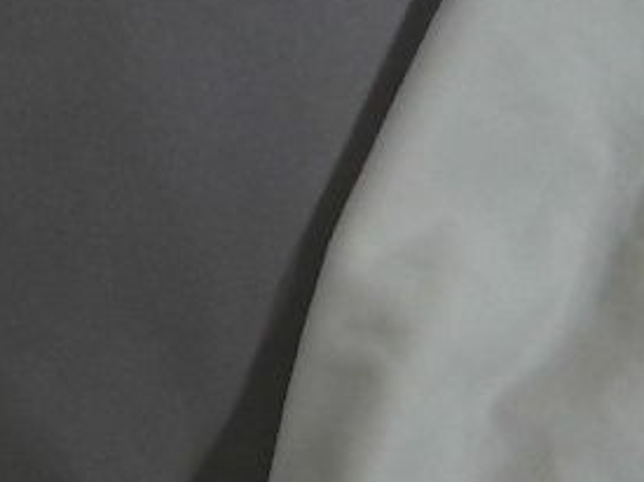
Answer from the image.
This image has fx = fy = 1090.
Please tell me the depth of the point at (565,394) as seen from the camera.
~0.199 metres.

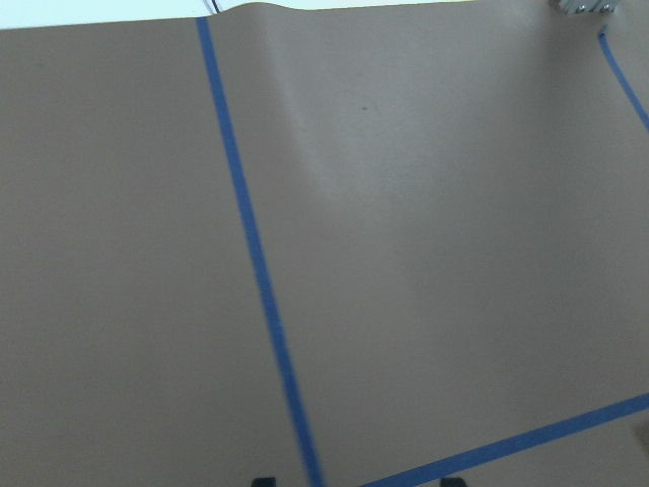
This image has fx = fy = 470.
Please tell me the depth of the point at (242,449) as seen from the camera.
~0.319 metres.

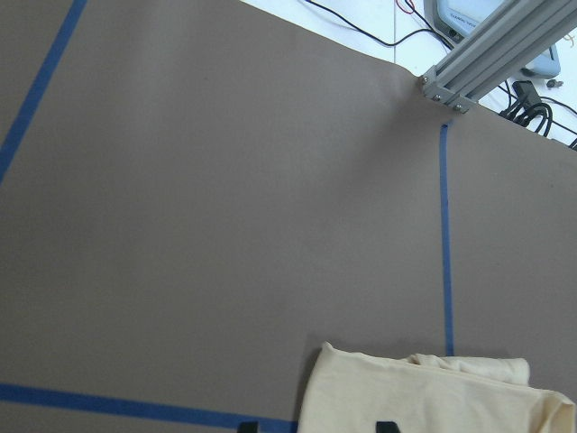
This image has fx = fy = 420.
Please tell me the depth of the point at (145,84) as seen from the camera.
~0.351 metres.

